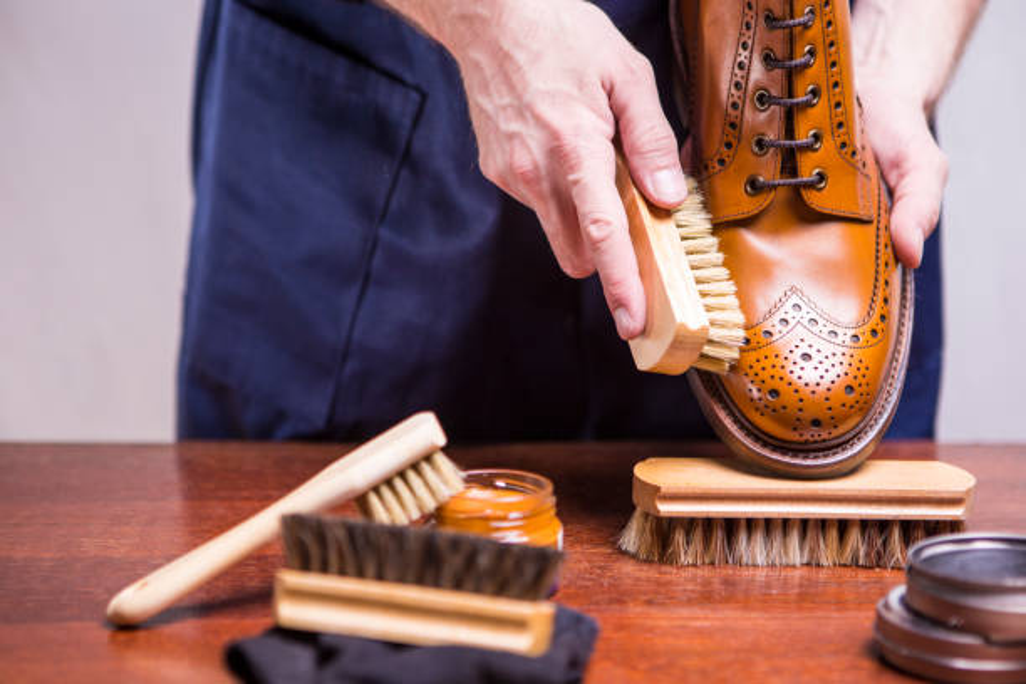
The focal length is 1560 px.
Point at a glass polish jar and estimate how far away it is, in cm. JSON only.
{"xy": [505, 508], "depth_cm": 76.3}
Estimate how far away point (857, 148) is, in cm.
88.6
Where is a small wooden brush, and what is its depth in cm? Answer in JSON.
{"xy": [362, 473], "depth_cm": 74.0}
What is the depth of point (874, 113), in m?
0.969
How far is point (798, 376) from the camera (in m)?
0.842
